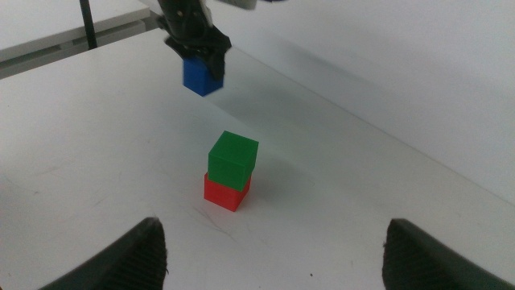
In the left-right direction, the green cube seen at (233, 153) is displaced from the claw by 3.7 centimeters to the left.
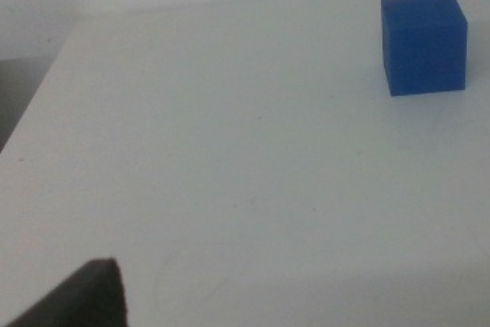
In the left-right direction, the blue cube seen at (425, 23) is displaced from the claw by 7.2 centimeters to the right.
